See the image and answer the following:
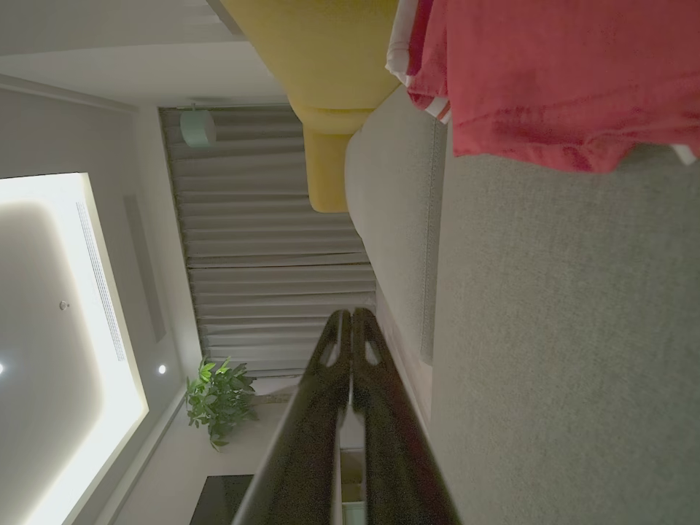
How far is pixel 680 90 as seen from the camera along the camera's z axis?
8.7cm

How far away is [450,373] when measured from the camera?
0.338 m

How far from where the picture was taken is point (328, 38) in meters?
0.589

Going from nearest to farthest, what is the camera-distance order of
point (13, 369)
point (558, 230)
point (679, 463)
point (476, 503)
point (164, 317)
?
1. point (679, 463)
2. point (558, 230)
3. point (476, 503)
4. point (13, 369)
5. point (164, 317)

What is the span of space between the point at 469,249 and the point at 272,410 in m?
3.600

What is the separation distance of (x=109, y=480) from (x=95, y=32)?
9.455ft

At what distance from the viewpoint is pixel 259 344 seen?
3.875 metres

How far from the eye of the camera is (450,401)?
339 millimetres

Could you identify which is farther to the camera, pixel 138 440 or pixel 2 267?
pixel 138 440

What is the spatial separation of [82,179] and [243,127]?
138.8cm

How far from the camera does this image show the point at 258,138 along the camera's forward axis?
11.115 feet

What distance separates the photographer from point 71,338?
7.646 ft

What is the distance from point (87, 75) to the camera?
6.635 feet

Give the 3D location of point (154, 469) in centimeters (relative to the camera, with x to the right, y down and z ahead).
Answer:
(-160.3, 170.1, 278.1)

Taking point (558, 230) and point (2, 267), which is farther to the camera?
point (2, 267)

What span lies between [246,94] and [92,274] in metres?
1.738

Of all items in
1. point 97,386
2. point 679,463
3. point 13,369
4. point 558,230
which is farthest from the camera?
point 97,386

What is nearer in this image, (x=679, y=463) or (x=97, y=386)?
(x=679, y=463)

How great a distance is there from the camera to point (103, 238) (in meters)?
2.649

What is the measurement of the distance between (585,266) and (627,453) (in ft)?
0.256

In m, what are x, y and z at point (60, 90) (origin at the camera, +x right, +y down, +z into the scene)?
(-1.886, -1.122, 2.360)

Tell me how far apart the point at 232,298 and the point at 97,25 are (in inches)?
102.00

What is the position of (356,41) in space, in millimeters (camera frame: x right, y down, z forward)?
(10, -351, 596)
